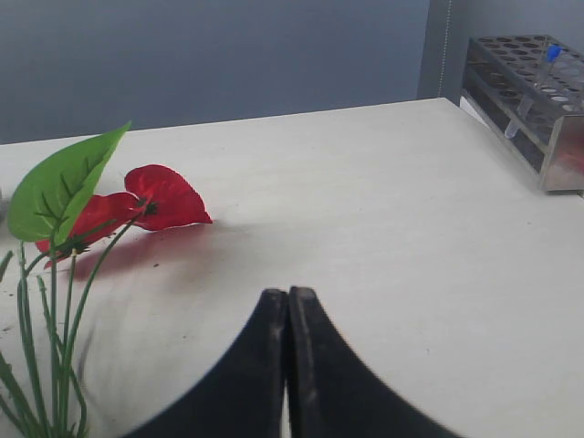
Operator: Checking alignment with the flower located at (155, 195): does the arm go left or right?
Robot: Left.
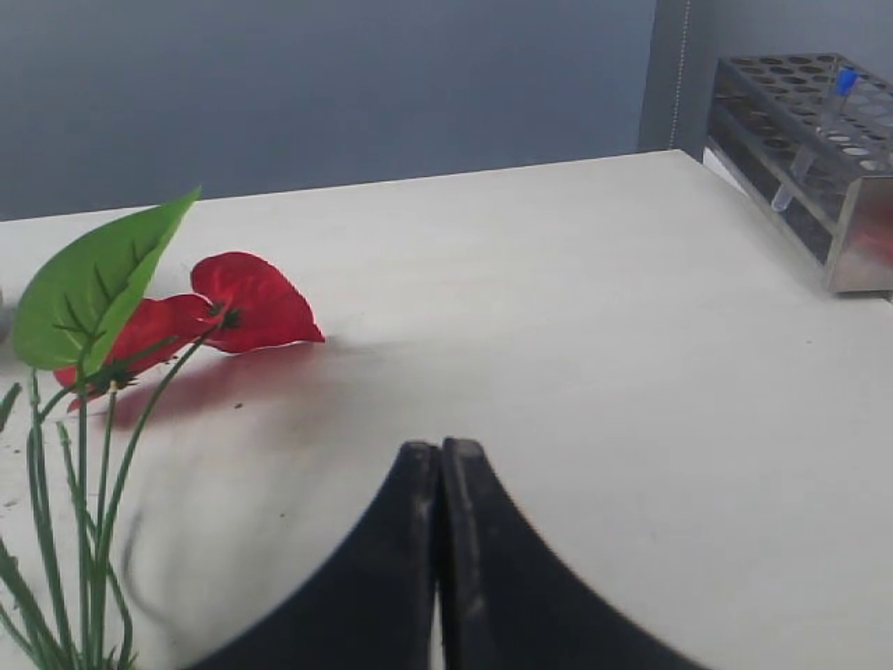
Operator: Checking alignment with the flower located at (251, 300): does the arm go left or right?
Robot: Left.
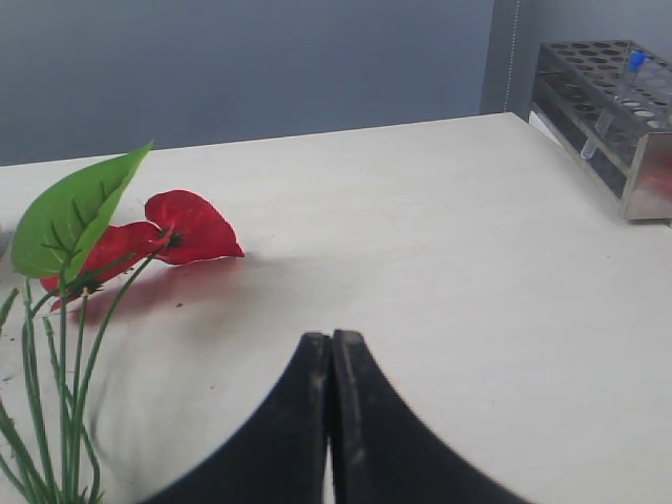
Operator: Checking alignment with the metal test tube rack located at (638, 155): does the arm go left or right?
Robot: Right.
